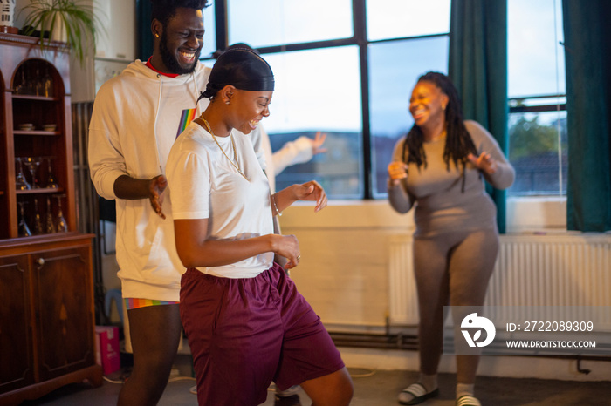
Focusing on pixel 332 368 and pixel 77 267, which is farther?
pixel 77 267

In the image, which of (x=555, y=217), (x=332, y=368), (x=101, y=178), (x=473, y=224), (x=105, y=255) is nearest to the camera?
(x=332, y=368)

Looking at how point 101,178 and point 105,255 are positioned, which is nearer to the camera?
point 101,178

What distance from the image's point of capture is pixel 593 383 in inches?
118

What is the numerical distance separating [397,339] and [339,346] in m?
0.34

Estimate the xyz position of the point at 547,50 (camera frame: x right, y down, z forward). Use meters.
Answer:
(1.32, -0.83, 3.20)

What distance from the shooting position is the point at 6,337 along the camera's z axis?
2.85m

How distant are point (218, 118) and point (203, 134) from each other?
2.4 inches

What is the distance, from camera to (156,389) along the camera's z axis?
166 centimetres

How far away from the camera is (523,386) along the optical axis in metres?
3.00

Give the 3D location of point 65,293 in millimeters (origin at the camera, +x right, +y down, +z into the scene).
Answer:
(-1275, 479, 3121)

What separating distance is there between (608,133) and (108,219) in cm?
277

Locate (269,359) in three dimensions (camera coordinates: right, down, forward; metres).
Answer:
(-0.09, 0.38, 1.42)

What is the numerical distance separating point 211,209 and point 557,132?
2.47 metres

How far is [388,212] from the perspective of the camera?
3336 millimetres

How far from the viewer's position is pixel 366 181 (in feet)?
11.9

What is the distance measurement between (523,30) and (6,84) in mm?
2731

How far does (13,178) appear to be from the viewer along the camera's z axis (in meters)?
3.00

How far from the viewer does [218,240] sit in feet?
4.46

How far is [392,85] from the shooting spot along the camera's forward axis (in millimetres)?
3574

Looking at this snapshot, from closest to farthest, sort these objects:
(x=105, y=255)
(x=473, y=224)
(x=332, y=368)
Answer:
(x=332, y=368), (x=473, y=224), (x=105, y=255)

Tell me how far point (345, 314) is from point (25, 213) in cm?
190
